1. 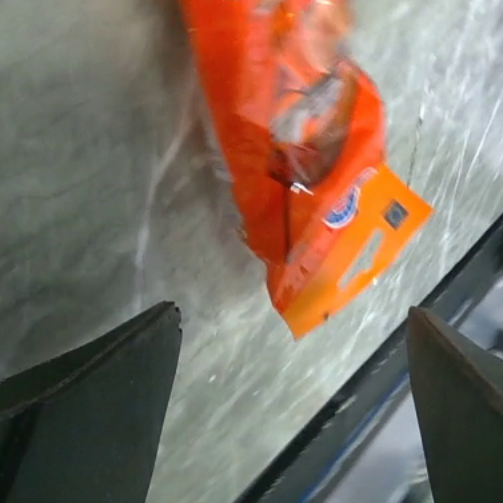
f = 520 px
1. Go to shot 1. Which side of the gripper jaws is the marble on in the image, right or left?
left
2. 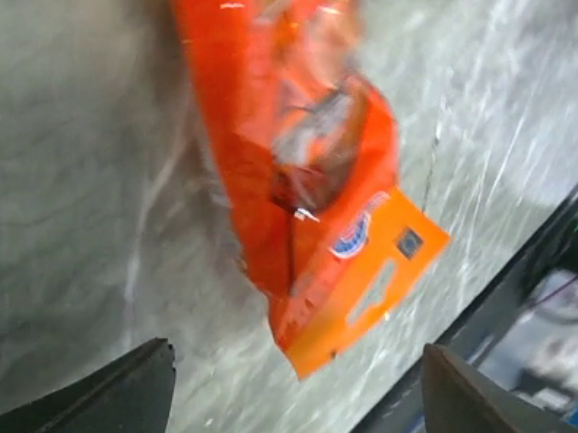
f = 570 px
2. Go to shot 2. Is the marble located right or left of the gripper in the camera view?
left
